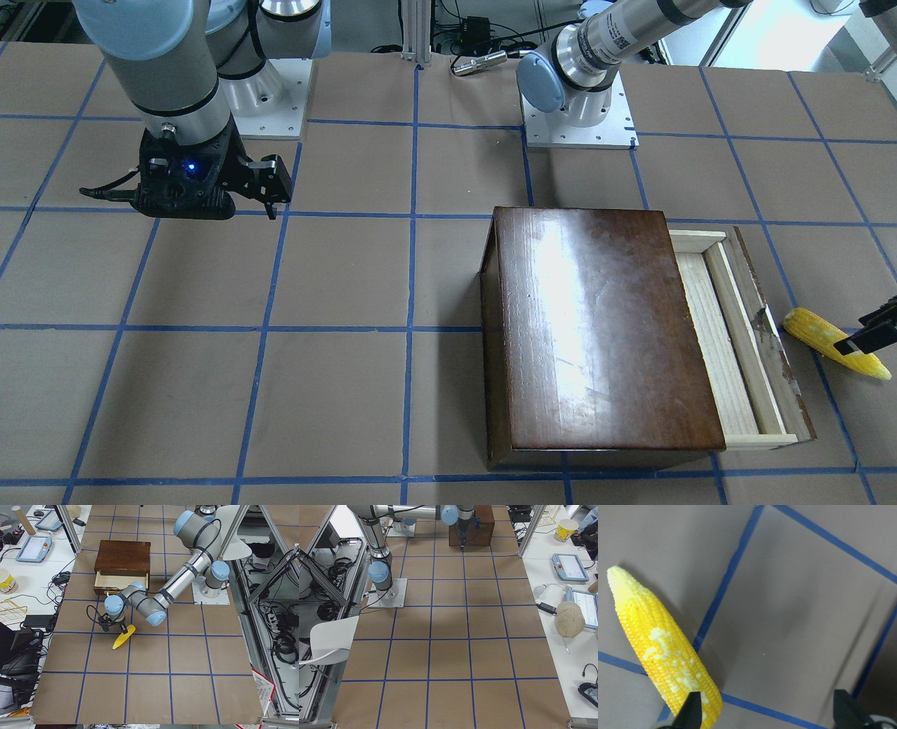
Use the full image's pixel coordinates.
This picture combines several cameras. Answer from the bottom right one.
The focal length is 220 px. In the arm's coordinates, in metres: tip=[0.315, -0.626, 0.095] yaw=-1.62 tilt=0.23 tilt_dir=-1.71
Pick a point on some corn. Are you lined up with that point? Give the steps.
Corn: pixel (658, 650)
Where the gripper would land: (740, 655)
Gap right in the image ≈ -0.086 m
Gap up in the image ≈ 0.021 m
Image right, in the arm's axes = (cos(yaw), sin(yaw)) = (cos(-1.62), sin(-1.62)) = (-0.049, -0.999)
Image up, in the arm's axes = (-sin(yaw), cos(yaw)) = (0.999, -0.049)
Move = gap right × image right + gap up × image up = -0.086 × (-0.049, -0.999) + 0.021 × (0.999, -0.049) = (0.025, 0.085) m
Target = tip + move = (0.315, -0.626) + (0.025, 0.085) = (0.340, -0.541) m
Length of the move = √(0.025² + 0.085²) = 0.089 m
Lined up (within 0.02 m)? 0.089 ≥ 0.02, so no
